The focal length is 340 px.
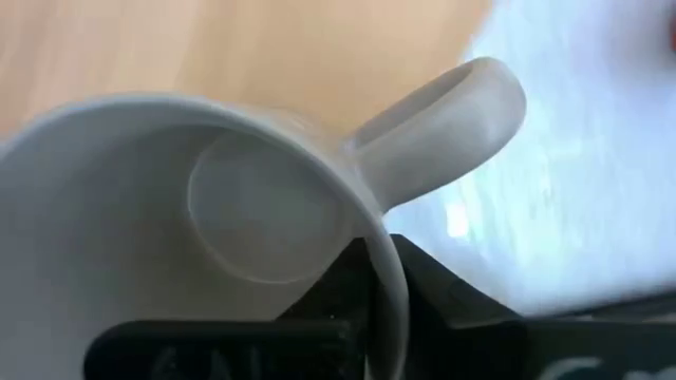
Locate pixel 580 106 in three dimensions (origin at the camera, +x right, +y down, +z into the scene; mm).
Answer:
(197, -71, 277)

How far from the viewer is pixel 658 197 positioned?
295 mm

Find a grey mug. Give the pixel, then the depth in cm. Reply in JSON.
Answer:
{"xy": [201, 228], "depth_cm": 16.3}

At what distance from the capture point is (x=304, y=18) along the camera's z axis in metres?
0.27

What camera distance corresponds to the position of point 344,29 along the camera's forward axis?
0.27 m

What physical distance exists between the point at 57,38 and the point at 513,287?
0.47 meters

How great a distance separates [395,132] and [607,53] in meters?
0.27

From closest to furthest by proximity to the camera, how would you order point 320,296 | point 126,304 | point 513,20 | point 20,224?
point 320,296 < point 20,224 < point 126,304 < point 513,20

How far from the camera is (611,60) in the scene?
0.27 m

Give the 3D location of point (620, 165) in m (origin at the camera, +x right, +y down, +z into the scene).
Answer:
(0.240, -0.024, 0.289)

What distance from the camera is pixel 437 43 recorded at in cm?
27.0

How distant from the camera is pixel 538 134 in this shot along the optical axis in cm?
28.6

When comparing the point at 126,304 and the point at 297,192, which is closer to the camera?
the point at 126,304

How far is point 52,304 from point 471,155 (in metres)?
0.13

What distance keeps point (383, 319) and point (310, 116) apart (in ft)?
0.76

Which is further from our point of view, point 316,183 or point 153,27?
point 153,27

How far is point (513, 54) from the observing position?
269 mm

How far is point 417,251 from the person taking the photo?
0.09 m
